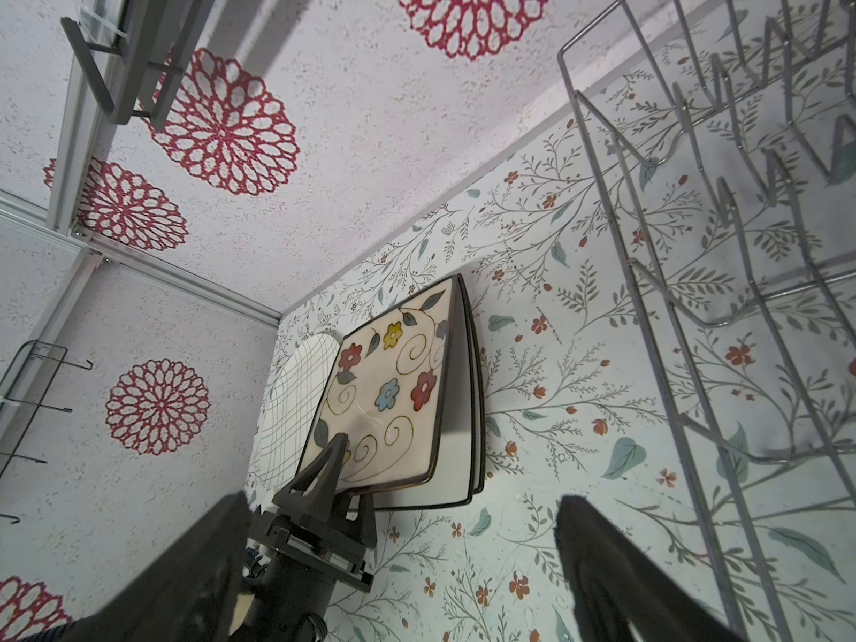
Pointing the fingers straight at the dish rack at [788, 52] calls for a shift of 0.287 m to the right and 0.130 m up.
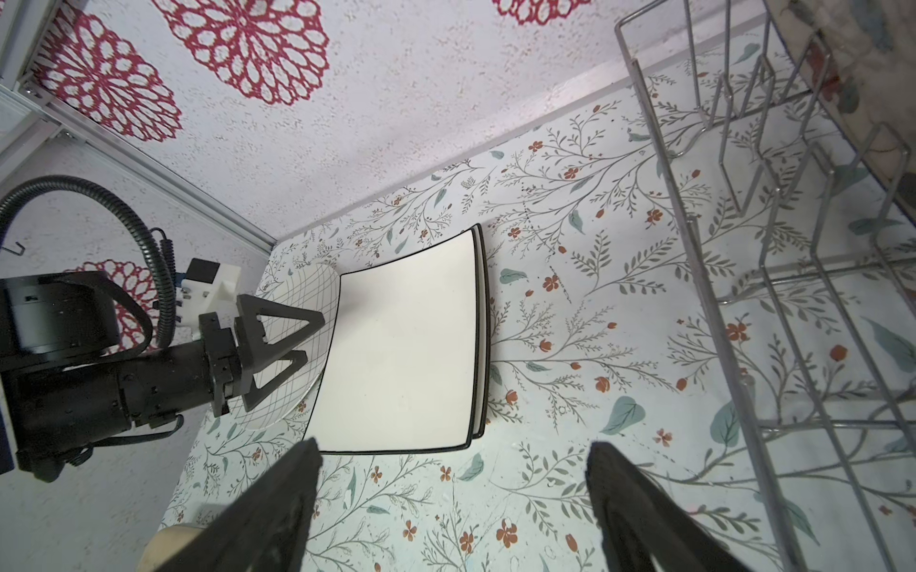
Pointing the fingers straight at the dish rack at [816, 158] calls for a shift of 0.282 m to the right and 0.054 m up.
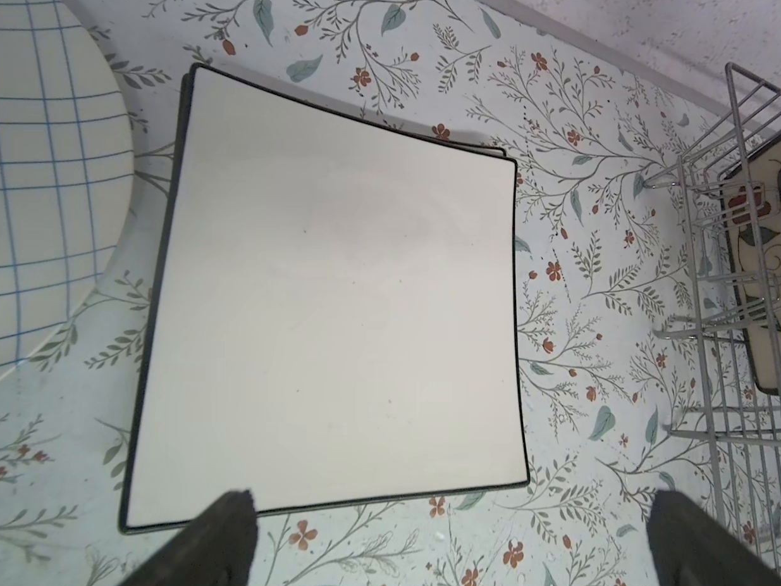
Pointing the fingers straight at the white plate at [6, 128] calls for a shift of 0.220 m to the left and 0.053 m up.
